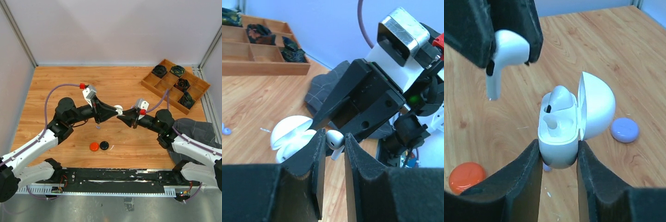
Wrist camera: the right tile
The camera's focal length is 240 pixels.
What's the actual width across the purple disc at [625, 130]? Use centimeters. 4.9 centimeters, roughly.
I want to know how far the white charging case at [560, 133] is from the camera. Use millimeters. Approximately 119 millimeters.
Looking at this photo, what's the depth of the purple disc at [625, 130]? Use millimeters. I'd say 417 millimeters.
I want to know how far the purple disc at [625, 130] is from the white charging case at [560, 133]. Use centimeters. Roughly 31.5 centimeters.
